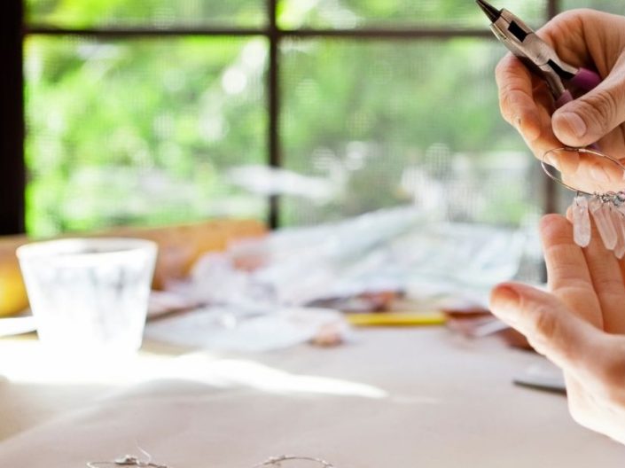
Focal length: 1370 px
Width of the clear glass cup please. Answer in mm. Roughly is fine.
79
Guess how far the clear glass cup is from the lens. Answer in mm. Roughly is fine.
847
